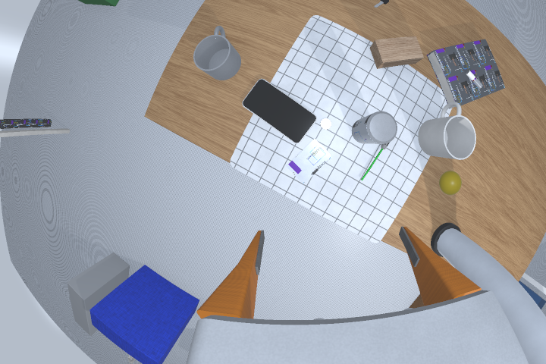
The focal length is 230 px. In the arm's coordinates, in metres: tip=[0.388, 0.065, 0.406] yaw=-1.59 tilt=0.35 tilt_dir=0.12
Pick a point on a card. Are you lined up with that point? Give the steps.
Card: at (309, 161)
Going straight down, the gripper lands at: (316, 170)
Gap right in the image ≈ -0.015 m
Gap up in the image ≈ 0.020 m
Image right, in the arm's axes = (cos(yaw), sin(yaw)) = (cos(-1.59), sin(-1.59)) = (-0.019, -1.000)
Image up, in the arm's axes = (-sin(yaw), cos(yaw)) = (1.000, -0.019)
Move = gap right × image right + gap up × image up = -0.015 × (-0.019, -1.000) + 0.020 × (1.000, -0.019) = (0.020, 0.015) m
New position = tip + move = (0.388, 0.065) + (0.020, 0.015) = (0.408, 0.080) m
Distance to move = √(0.020² + 0.015²) = 0.025 m
Lined up (within 0.02 m)? 0.025 ≥ 0.02, so no
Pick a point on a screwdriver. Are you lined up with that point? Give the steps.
Screwdriver: at (382, 148)
Going straight down, the gripper lands at: (316, 170)
Gap right in the image ≈ 0.142 m
Gap up in the image ≈ 0.051 m
Image right, in the arm's axes = (cos(yaw), sin(yaw)) = (cos(-1.59), sin(-1.59)) = (-0.019, -1.000)
Image up, in the arm's axes = (-sin(yaw), cos(yaw)) = (1.000, -0.019)
Move = gap right × image right + gap up × image up = 0.142 × (-0.019, -1.000) + 0.051 × (1.000, -0.019) = (0.048, -0.143) m
New position = tip + move = (0.388, 0.065) + (0.048, -0.143) = (0.436, -0.078) m
Distance to move = √(0.048² + (-0.143)²) = 0.151 m
Lined up (within 0.02 m)? 0.151 ≥ 0.02, so no
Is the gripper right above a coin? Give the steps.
Coin: at (325, 123)
Going straight down, the gripper lands at: (316, 170)
Gap right in the image ≈ 0.020 m
Gap up in the image ≈ 0.098 m
Image right, in the arm's axes = (cos(yaw), sin(yaw)) = (cos(-1.59), sin(-1.59)) = (-0.019, -1.000)
Image up, in the arm's axes = (-sin(yaw), cos(yaw)) = (1.000, -0.019)
Move = gap right × image right + gap up × image up = 0.020 × (-0.019, -1.000) + 0.098 × (1.000, -0.019) = (0.098, -0.022) m
New position = tip + move = (0.388, 0.065) + (0.098, -0.022) = (0.486, 0.043) m
Distance to move = √(0.098² + (-0.022)²) = 0.100 m
Lined up (within 0.02 m)? 0.100 ≥ 0.02, so no
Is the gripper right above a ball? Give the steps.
Ball: at (450, 183)
Going straight down, the gripper lands at: (316, 170)
Gap right in the image ≈ 0.298 m
Gap up in the image ≈ -0.018 m
Image right, in the arm's axes = (cos(yaw), sin(yaw)) = (cos(-1.59), sin(-1.59)) = (-0.019, -1.000)
Image up, in the arm's axes = (-sin(yaw), cos(yaw)) = (1.000, -0.019)
Move = gap right × image right + gap up × image up = 0.298 × (-0.019, -1.000) + (-0.018) × (1.000, -0.019) = (-0.024, -0.298) m
New position = tip + move = (0.388, 0.065) + (-0.024, -0.298) = (0.364, -0.233) m
Distance to move = √((-0.024)² + (-0.298)²) = 0.299 m
Lined up (within 0.02 m)? 0.299 ≥ 0.02, so no
